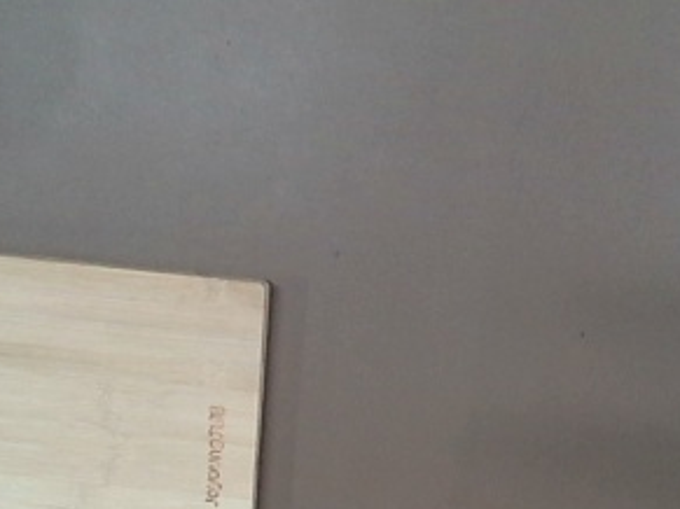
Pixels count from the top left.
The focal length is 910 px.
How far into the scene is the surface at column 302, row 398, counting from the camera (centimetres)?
60.1 cm
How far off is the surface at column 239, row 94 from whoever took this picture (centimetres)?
58.7 cm
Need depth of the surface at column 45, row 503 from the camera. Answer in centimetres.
61.6 cm
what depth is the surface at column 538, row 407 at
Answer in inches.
23.0 in
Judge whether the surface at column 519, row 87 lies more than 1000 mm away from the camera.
no
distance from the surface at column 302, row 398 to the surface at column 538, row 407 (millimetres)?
157 mm
